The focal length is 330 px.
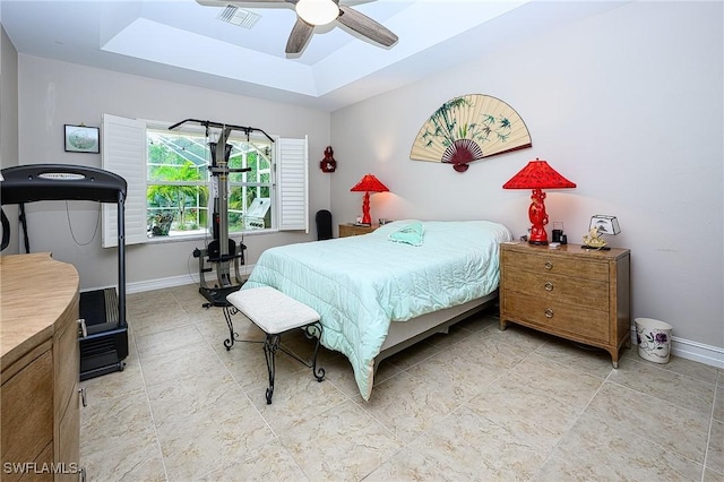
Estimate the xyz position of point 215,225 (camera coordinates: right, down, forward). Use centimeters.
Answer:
(-186, -19, 414)

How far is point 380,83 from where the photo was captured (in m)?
4.25

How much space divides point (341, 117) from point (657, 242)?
14.6ft

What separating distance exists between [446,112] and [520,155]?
3.48 ft

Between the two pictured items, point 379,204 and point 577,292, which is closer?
point 577,292

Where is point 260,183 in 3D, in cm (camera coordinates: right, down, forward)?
(-159, -90, 512)

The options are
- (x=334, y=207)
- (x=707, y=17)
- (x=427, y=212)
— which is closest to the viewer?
(x=707, y=17)

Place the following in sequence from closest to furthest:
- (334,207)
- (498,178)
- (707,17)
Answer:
(707,17)
(498,178)
(334,207)

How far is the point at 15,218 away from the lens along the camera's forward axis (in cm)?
321

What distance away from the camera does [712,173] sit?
224 centimetres

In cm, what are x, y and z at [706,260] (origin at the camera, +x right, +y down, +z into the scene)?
(242, 14, 229)

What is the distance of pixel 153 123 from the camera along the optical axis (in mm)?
4066

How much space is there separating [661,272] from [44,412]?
3452mm

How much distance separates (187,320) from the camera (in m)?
3.15

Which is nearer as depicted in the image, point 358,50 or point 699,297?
point 699,297

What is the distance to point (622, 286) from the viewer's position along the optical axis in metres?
2.37

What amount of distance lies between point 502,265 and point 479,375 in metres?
1.03

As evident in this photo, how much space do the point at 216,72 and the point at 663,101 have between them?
438cm

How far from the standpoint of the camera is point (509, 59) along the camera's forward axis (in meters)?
3.25

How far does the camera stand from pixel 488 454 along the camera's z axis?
4.96ft

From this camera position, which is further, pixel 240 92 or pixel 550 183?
pixel 240 92

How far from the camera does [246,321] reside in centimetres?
312

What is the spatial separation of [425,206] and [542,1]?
2.26 meters
